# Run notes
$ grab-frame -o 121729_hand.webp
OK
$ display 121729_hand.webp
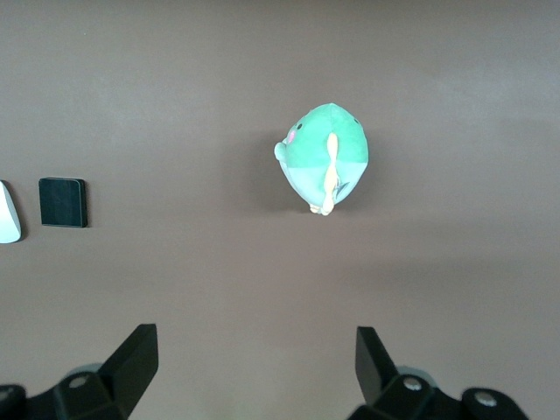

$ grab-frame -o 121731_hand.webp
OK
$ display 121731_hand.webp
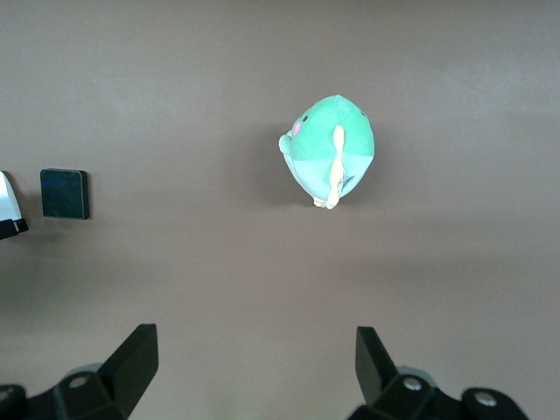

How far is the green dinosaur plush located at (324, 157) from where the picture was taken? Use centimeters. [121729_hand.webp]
39.8 cm
